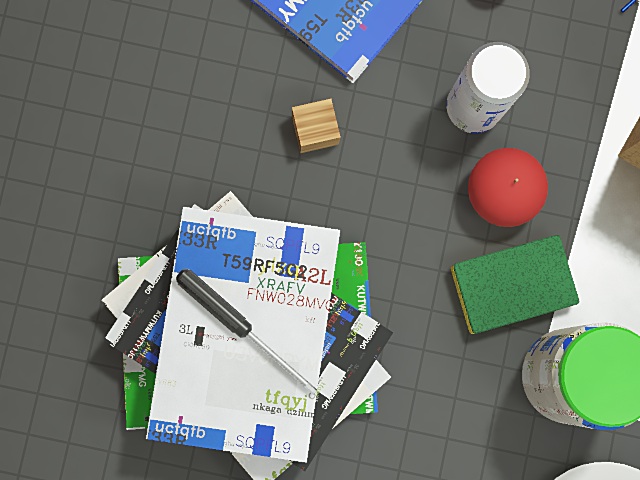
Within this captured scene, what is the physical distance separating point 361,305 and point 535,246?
6.56 inches

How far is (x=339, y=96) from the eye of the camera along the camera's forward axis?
1.152m

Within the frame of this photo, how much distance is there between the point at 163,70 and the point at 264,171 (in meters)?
0.134

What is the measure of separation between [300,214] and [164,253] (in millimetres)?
136

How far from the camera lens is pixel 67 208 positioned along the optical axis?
113.3 cm

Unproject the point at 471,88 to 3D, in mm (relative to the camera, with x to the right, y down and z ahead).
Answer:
(126, -126, 1023)

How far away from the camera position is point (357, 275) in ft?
3.666

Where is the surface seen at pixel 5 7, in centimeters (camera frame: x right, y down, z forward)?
(-29.4, -21.7, 115.1)

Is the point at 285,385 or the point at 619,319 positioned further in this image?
the point at 619,319

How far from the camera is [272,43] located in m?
1.155

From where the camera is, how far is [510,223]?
110.0 centimetres

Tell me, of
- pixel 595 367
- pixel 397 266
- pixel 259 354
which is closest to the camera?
pixel 595 367

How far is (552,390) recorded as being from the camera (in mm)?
1002

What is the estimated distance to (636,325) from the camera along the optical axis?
113.7 cm

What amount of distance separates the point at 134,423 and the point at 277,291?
0.182m

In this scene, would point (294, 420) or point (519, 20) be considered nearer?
point (294, 420)

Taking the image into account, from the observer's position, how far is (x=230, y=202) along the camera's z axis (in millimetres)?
1098
